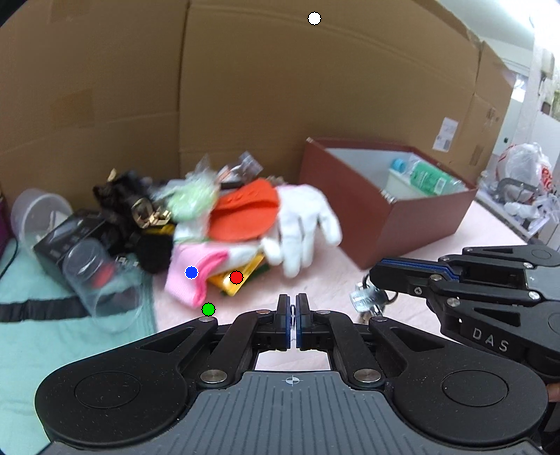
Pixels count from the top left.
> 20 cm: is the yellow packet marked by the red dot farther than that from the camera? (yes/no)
yes
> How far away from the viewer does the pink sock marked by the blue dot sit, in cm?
23.3
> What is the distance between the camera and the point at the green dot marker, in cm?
25.1
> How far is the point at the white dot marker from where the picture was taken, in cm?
28.4
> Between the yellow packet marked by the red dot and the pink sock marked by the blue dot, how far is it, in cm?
4.4
